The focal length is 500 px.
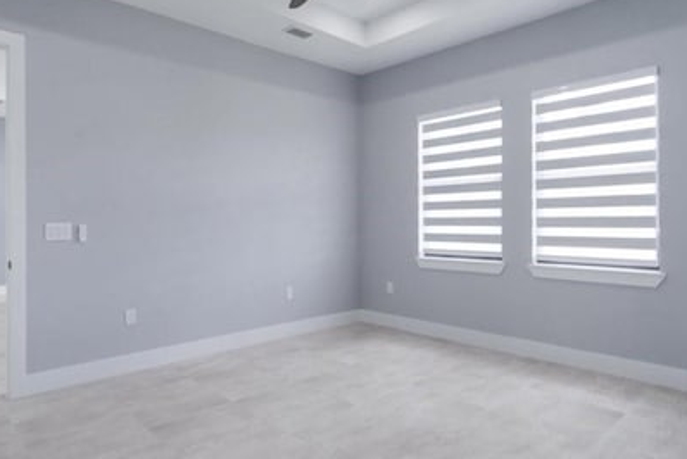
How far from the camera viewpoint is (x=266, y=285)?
5001 millimetres

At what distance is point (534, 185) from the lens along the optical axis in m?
4.55

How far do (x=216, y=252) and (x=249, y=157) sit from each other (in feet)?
3.27

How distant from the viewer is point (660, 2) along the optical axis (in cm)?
388

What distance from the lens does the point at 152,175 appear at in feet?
13.4

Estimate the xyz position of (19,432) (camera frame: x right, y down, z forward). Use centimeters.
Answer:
(-191, 119, 280)

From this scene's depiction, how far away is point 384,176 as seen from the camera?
5.76 metres

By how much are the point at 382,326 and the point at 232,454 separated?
3.22m

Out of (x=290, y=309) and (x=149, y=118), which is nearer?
(x=149, y=118)

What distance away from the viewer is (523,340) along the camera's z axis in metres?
4.61

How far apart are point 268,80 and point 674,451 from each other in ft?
14.0

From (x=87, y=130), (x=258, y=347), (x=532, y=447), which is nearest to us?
(x=532, y=447)

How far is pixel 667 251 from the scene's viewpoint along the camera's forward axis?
3894 mm

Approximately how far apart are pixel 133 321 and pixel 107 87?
1.89 m

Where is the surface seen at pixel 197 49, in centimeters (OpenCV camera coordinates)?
(-133, -163, 439)

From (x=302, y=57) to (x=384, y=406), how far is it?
144 inches

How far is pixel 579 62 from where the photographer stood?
4.28 metres

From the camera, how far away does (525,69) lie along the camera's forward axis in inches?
181

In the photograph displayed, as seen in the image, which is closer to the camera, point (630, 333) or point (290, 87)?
point (630, 333)

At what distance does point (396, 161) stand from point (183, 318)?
2833 mm

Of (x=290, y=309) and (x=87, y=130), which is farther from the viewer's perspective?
(x=290, y=309)

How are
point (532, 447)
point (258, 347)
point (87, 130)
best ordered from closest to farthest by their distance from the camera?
point (532, 447) < point (87, 130) < point (258, 347)

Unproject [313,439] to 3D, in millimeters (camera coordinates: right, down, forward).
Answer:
(-184, 1185, 2861)
